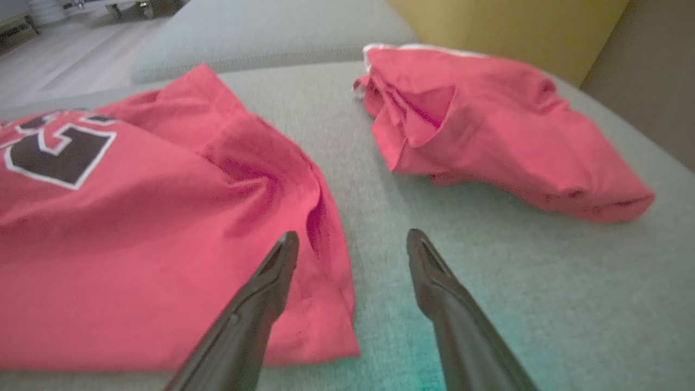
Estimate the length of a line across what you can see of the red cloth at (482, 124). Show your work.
Real span ≈ 17.4 cm
Opposite edges: (364, 96), (620, 157)
Span in the image = √((620 - 364)² + (157 - 96)²) = 263 px
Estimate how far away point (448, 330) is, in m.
0.072
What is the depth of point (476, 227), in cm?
15.0
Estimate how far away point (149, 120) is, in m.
0.189
